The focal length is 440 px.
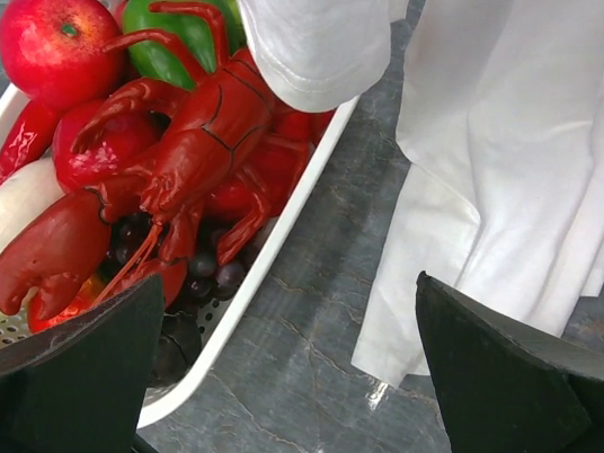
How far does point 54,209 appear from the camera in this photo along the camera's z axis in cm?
23.7

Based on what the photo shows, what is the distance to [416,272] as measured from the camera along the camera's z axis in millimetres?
338

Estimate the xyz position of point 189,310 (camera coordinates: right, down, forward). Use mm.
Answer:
(-82, 62, 322)

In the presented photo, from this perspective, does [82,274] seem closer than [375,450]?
Yes

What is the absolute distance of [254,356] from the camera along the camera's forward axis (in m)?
0.35

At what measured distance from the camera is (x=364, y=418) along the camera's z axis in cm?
33.2

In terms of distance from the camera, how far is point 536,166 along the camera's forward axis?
34.0 centimetres

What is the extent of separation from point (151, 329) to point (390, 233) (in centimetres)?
24.5

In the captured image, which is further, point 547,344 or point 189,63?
point 189,63

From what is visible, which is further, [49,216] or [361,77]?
[49,216]

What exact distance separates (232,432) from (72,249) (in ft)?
0.63

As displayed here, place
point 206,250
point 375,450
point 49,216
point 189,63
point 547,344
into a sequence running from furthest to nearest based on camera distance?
1. point 375,450
2. point 206,250
3. point 189,63
4. point 49,216
5. point 547,344

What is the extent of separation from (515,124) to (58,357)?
1.163 ft

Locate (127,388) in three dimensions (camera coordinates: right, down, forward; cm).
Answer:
(-4.7, 4.3, 11.6)

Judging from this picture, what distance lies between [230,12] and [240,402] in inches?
11.22

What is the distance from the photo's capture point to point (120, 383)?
0.362 feet

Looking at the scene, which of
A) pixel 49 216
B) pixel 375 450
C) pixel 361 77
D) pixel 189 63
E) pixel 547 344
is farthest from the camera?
pixel 375 450

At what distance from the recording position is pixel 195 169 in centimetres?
24.9

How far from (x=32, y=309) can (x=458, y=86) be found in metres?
0.31

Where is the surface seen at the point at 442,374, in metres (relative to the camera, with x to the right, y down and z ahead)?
(0.040, 0.042, 0.124)

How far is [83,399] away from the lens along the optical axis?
92 mm

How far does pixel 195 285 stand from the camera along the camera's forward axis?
0.30 m

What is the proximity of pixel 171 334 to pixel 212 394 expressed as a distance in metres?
0.09
